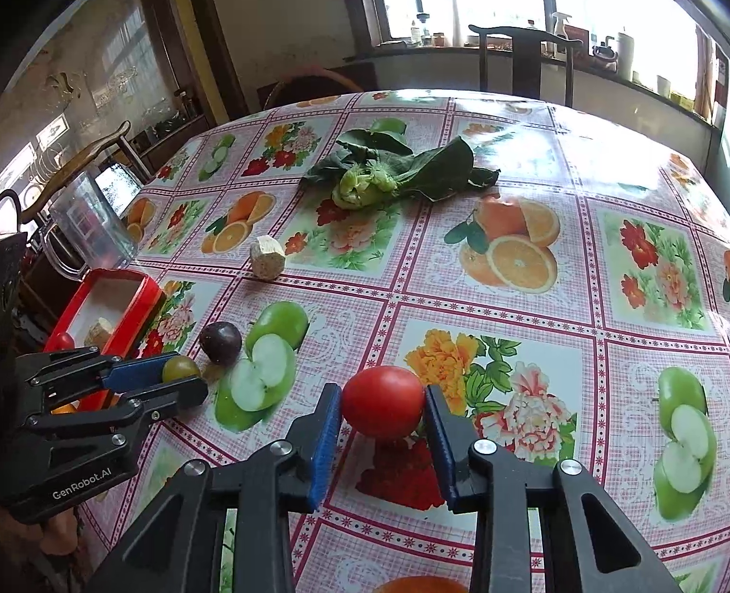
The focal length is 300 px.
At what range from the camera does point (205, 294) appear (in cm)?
21.4

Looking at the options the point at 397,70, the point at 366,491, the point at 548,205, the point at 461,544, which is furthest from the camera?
the point at 397,70

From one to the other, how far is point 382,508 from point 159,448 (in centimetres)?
14.3

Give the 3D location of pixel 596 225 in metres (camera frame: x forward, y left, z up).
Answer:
(0.163, -0.167, 0.055)

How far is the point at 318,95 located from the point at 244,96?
1.693ft

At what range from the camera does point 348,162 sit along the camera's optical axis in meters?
0.24

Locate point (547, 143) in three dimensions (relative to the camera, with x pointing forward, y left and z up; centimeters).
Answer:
(22.2, -17.6, 15.5)

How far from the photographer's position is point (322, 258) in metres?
0.21

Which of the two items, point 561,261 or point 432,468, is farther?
point 561,261

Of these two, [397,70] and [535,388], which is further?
[397,70]

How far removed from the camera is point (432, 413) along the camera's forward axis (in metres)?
0.09

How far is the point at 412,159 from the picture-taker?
0.24m

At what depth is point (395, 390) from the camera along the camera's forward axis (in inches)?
4.06

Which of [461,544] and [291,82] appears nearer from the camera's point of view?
[461,544]

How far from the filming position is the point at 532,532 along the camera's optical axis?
0.254 ft

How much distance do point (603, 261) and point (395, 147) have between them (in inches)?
7.80

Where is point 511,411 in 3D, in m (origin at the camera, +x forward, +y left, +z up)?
(0.116, -0.067, -0.053)

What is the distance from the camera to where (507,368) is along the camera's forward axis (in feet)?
0.43

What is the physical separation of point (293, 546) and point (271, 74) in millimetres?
1961

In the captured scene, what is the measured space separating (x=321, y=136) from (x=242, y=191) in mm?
110

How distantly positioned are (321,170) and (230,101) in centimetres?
169.3

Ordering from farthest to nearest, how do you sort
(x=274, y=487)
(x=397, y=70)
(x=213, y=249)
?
(x=397, y=70)
(x=213, y=249)
(x=274, y=487)

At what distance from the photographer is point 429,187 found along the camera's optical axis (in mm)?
215
